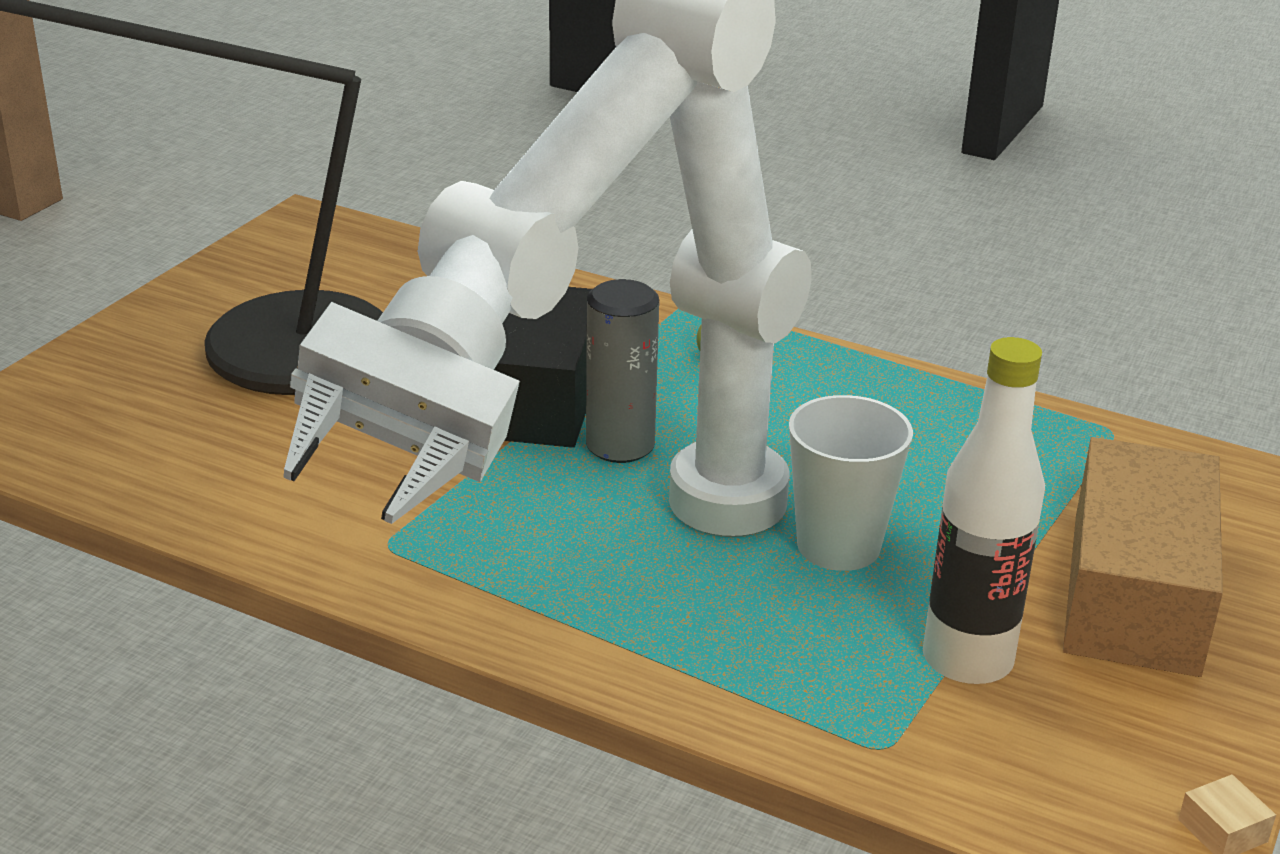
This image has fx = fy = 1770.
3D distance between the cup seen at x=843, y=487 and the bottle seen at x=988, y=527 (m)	0.139
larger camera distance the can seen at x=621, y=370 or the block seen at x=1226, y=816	can
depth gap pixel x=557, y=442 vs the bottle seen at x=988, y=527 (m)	0.288
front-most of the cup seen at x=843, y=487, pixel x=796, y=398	cup seen at x=843, y=487
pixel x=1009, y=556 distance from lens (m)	1.084
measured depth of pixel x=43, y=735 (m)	2.356
